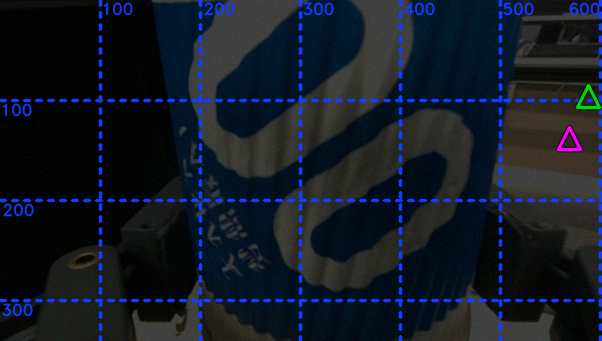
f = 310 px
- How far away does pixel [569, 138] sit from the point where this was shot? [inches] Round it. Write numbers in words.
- forty-five inches
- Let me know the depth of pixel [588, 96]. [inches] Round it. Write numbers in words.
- forty-two inches
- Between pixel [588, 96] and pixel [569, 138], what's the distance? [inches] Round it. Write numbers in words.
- six inches
